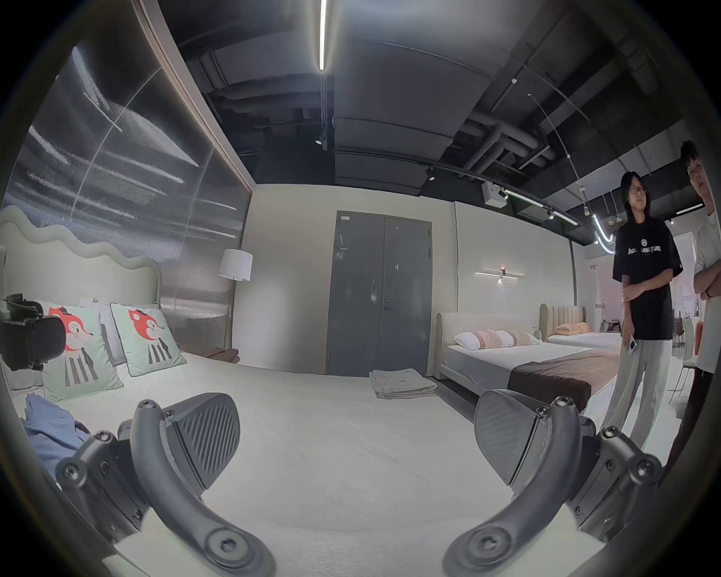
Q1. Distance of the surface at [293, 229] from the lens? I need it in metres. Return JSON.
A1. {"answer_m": 2.91}

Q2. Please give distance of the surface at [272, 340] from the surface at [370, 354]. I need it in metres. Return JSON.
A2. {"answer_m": 1.36}

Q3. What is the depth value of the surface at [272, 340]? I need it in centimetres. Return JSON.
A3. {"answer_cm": 271}

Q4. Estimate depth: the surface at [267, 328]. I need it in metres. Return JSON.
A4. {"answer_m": 2.71}

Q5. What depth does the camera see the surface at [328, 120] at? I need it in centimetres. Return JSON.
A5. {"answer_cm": 177}

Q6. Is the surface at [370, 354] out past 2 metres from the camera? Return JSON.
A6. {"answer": true}

